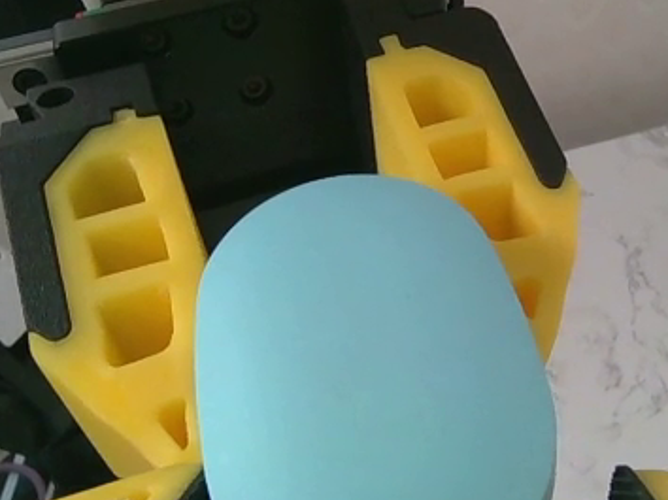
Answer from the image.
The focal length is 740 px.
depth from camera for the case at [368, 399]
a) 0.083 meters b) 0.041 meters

a) 0.083 meters

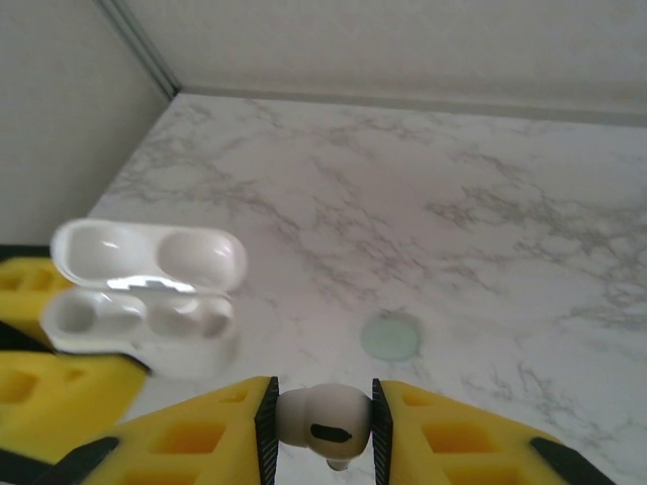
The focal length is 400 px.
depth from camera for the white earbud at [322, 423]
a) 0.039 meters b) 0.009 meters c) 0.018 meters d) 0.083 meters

d) 0.083 meters

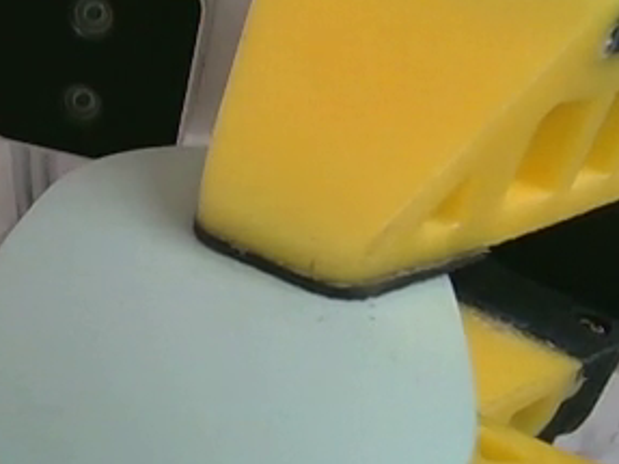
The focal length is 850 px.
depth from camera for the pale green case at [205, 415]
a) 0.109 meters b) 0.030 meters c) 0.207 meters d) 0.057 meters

d) 0.057 meters

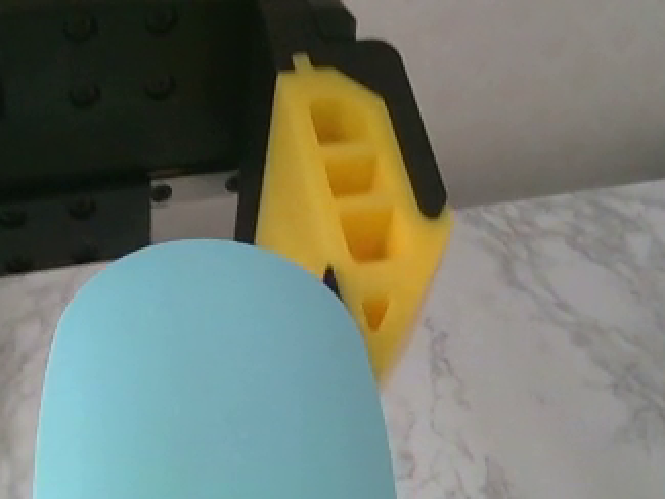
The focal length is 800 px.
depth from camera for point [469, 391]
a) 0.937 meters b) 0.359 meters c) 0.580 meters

c) 0.580 meters

